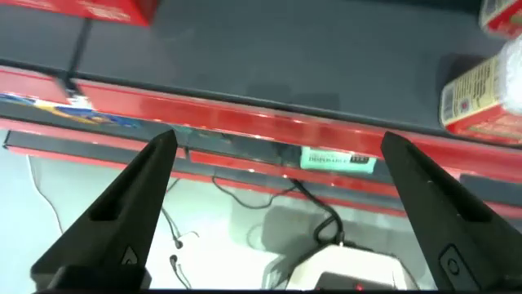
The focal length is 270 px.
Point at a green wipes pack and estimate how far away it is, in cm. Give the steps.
Position in the image: (318, 159)
Opposite edges: (300, 157), (375, 163)
Span in the image = sqrt((375 - 300)^2 + (163 - 157)^2) = 75 px
Real span ≈ 17.9 cm
Distance = focal length * real span / span in the image = 270 * 17.9 / 75 = 64.4 cm
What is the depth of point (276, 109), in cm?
26.2
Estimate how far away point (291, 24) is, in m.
0.28
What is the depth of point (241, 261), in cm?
112.5
